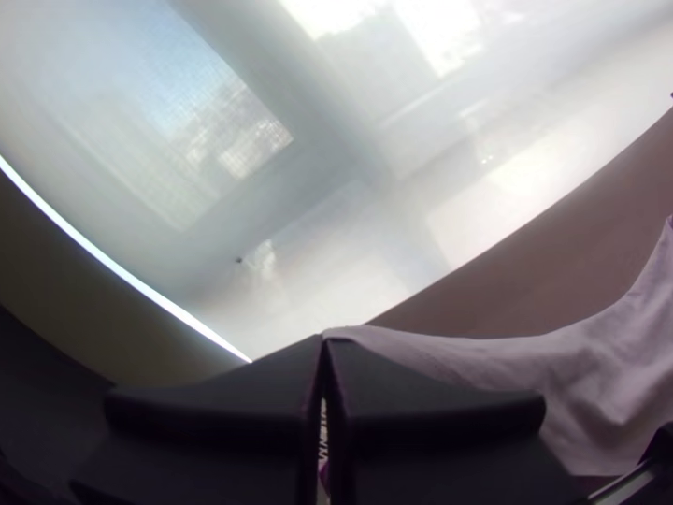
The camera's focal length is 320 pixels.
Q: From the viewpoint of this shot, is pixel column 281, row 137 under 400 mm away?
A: no
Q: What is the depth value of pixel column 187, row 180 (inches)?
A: 20.4 in.
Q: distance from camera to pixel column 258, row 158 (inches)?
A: About 20.1 in from the camera.
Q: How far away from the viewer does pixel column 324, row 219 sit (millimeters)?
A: The camera is 596 mm from pixel column 324, row 219.
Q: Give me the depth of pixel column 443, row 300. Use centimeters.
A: Close to 50.4 cm.
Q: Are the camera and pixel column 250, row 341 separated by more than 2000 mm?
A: no
